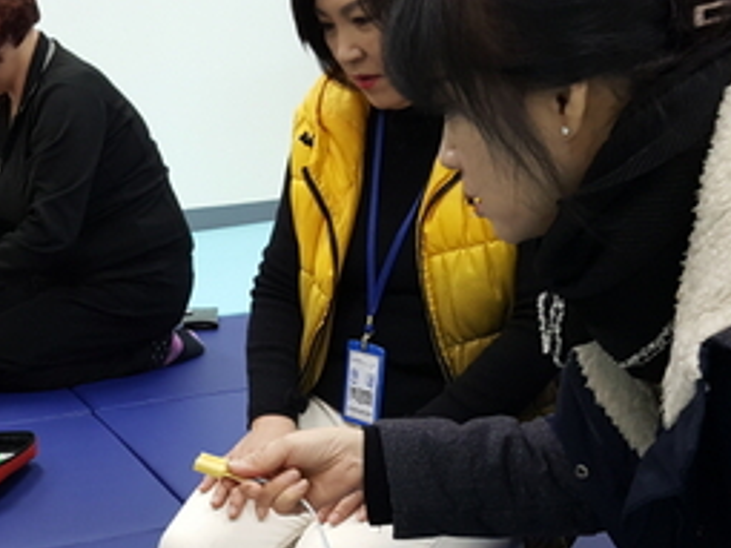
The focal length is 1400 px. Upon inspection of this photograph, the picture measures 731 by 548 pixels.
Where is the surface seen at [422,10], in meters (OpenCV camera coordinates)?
(0.04, -0.21, 1.14)

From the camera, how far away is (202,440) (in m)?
2.86

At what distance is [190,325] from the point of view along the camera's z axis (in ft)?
12.4

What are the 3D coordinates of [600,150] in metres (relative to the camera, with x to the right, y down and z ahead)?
(0.18, -0.09, 1.12)

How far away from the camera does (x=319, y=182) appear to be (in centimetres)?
235

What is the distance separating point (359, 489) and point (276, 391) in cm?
83

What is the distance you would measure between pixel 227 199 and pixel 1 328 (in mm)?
2846

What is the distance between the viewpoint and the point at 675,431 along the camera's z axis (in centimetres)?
107

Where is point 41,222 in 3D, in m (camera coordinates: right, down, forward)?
(-0.76, -0.12, 3.25)

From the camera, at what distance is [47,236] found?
325 cm

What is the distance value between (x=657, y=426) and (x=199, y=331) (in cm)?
259

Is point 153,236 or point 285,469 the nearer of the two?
point 285,469

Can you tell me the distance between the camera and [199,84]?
579 cm

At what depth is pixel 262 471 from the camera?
1.59 meters

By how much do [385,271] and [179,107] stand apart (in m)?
3.62

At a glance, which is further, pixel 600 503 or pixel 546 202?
pixel 600 503

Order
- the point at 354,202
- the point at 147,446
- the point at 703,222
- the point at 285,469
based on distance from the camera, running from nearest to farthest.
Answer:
the point at 703,222, the point at 285,469, the point at 354,202, the point at 147,446

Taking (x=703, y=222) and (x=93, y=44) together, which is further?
(x=93, y=44)

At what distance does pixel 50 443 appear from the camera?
2.82 meters

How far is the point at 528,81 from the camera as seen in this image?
1.12 m

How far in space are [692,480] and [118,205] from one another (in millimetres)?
2343

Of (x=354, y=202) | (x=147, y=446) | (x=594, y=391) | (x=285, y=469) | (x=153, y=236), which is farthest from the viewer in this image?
(x=153, y=236)

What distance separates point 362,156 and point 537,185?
1188mm
